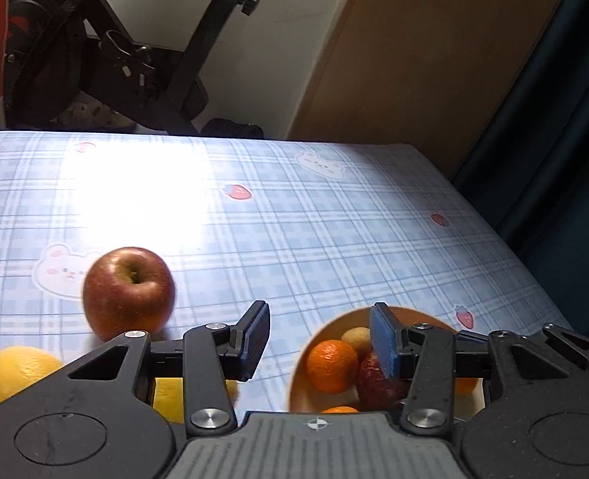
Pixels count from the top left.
Query: Give me the range from the camera to the red apple at [129, 293]. No need to be exact. Spell it out.
Result: Nineteen centimetres
Query: I want to know how far the checked tablecloth at [326, 234] is from the camera. No need to be exact. Spell it out.
Result: Thirty-six centimetres
Query: How much farther away does the surface at [431, 47] sit than the surface at [130, 236]? No need to be exact. Spell it out.
Result: Twenty-one centimetres
